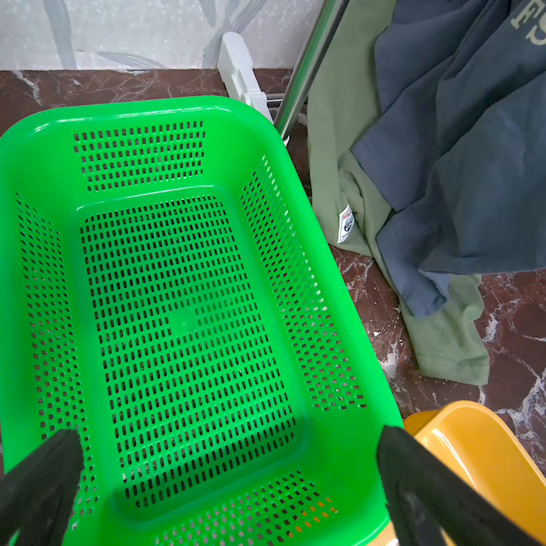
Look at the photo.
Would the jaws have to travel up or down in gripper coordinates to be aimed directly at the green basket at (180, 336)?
down
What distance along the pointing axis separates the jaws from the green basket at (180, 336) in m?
0.192 m
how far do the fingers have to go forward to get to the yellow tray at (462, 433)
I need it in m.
0.150 m
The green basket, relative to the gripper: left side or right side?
left
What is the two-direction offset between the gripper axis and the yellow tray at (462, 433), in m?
right: 0.243 m; down: 0.195 m
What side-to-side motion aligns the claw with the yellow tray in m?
right: 0.243 m
